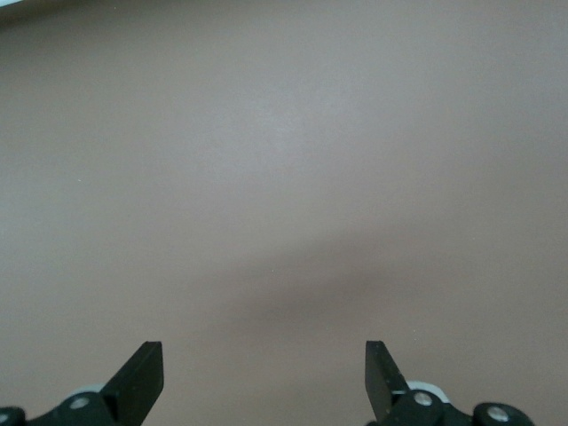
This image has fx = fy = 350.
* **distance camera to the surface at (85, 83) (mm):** 548
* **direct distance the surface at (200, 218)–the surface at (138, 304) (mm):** 187
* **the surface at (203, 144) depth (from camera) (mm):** 555
